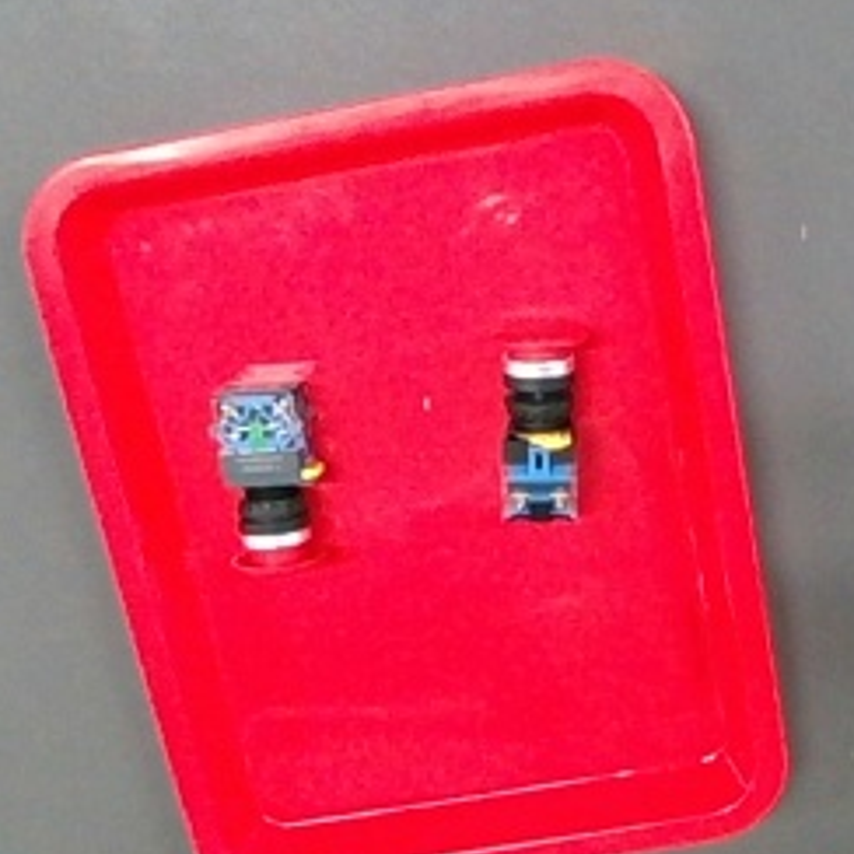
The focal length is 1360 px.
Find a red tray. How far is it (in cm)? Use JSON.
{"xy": [460, 694], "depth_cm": 60.8}
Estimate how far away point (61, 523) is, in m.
0.590
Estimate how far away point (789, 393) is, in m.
0.570
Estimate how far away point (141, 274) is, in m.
0.559
